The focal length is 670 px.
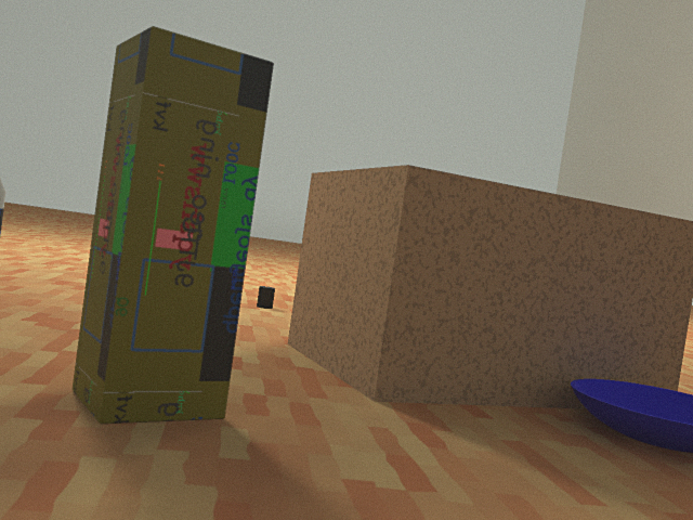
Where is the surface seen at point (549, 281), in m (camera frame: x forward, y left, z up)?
(0.529, -0.161, -0.017)

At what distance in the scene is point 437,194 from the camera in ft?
1.584

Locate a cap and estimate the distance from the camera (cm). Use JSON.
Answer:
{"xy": [265, 297], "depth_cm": 91.0}

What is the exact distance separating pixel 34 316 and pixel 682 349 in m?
0.586

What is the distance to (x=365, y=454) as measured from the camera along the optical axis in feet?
1.175

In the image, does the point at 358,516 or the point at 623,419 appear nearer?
the point at 358,516

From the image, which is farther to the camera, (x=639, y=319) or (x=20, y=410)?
(x=639, y=319)

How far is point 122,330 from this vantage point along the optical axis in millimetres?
346

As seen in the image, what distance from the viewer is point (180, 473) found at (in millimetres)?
295

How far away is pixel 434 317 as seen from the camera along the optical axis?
1.611 feet

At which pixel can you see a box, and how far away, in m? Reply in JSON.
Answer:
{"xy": [171, 230], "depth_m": 0.354}

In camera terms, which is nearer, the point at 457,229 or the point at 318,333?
the point at 457,229

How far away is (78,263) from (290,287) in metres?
0.381

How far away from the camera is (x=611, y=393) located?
0.547 meters

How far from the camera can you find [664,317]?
22.90 inches

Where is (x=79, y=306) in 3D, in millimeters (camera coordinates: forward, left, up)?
(710, 283, -49)

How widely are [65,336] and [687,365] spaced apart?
2.712 ft

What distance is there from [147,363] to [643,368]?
0.427 m

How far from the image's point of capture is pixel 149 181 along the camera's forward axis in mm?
345
